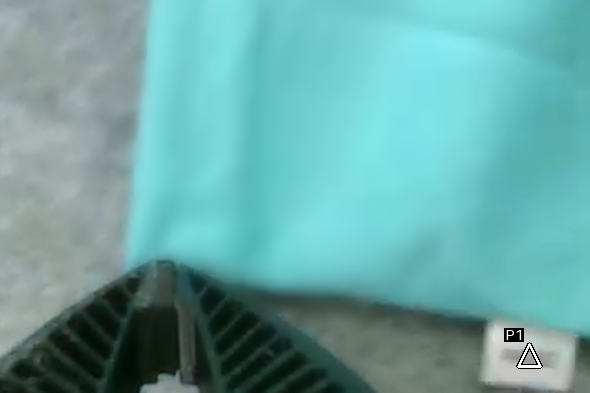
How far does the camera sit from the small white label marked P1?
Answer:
0.128 m
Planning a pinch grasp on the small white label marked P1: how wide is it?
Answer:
0.015 m
